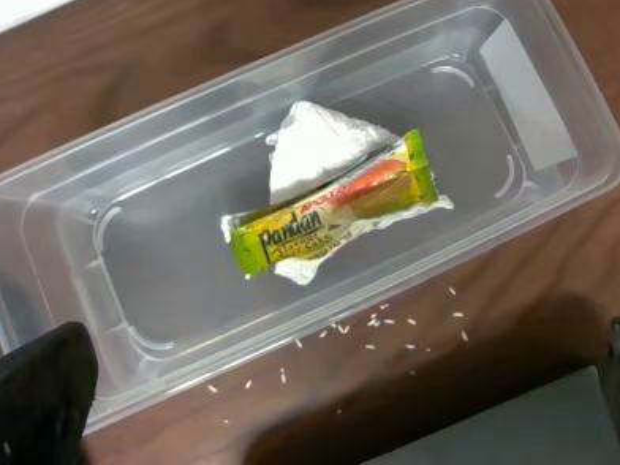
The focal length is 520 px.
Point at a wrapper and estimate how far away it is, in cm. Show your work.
Position in the image: (334, 212)
Edges: (235, 256), (427, 166)
Span in pixels = sqrt((427 - 235)**2 + (256 - 166)**2) = 212 px
Real span ~ 12.9 cm
Depth = focal length * real span / span in pixels = 520 * 12.9 / 212 = 31.6 cm
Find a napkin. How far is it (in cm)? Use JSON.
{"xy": [326, 146], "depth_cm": 31.3}
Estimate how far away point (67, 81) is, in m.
0.367
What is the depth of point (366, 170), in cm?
31.3
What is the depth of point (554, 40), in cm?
31.1
